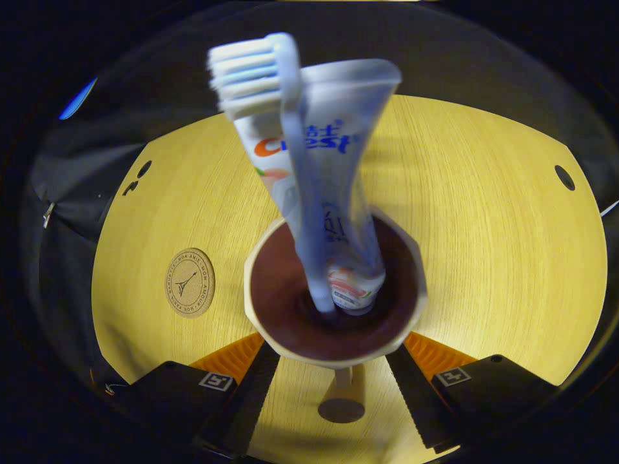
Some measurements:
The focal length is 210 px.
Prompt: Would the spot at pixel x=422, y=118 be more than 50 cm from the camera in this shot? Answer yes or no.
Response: No

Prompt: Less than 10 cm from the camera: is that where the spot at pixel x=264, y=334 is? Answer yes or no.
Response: Yes

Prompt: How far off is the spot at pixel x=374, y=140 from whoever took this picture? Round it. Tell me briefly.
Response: 22 cm.

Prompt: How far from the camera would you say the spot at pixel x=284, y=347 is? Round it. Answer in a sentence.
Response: It's 8 cm away.

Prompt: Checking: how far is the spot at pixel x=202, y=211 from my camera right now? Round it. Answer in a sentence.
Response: I'd say 25 cm.

